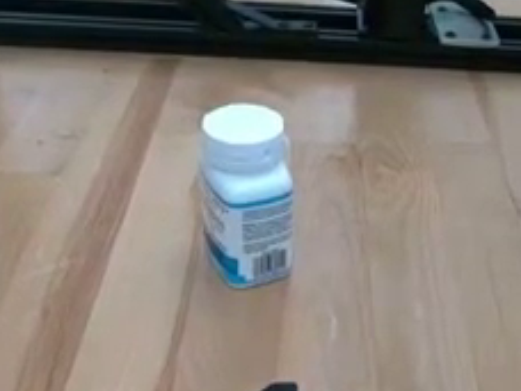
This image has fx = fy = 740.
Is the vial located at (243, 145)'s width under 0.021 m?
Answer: no
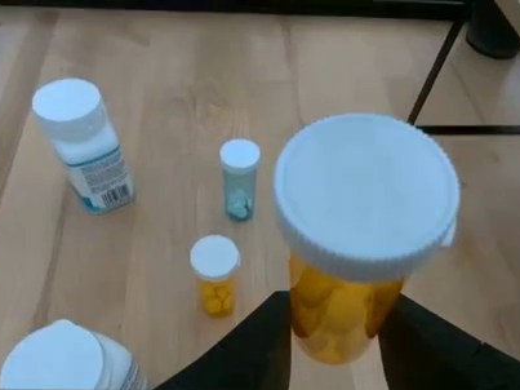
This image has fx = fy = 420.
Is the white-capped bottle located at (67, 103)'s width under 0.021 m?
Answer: no
